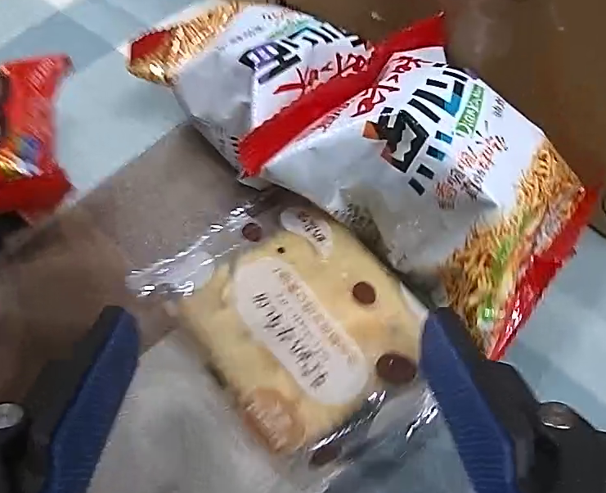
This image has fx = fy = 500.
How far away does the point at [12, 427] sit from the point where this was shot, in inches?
About 2.8 inches from the camera.

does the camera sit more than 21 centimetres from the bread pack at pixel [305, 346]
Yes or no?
No.

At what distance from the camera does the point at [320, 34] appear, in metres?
Depth: 0.189 metres.

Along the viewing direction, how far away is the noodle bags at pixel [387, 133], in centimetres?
Its depth is about 14.7 centimetres.

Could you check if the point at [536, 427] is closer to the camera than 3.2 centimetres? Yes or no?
No.

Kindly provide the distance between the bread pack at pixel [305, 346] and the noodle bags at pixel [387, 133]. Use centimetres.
Estimated: 7.2 centimetres.

